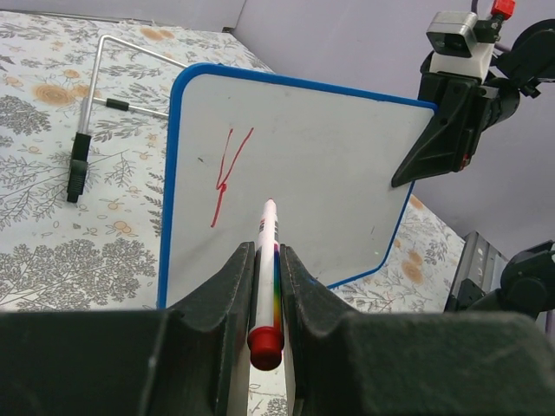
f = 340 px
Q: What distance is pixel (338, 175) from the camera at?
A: 30.4cm.
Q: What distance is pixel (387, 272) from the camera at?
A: 47.6cm.
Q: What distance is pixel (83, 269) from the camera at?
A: 27.7cm.
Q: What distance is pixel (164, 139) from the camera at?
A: 43.5cm.
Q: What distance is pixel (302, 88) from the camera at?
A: 23.6cm.
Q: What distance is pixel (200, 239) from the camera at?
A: 24.1cm.
